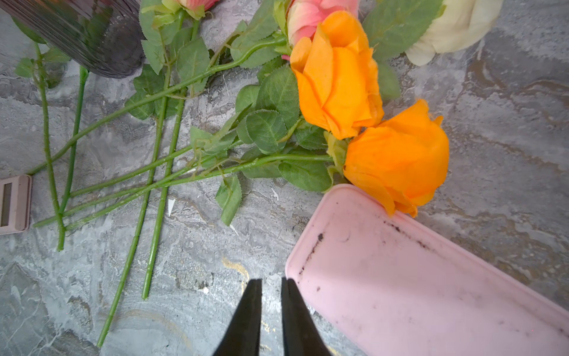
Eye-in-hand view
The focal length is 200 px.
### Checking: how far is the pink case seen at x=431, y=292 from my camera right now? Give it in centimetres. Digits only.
12.8

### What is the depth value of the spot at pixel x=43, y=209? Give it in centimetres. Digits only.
30.2

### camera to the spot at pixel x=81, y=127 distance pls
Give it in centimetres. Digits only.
29.8

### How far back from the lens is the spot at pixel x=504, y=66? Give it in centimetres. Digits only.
15.6

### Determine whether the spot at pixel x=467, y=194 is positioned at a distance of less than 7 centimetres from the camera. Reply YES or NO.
NO

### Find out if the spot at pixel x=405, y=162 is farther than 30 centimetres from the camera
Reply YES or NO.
NO

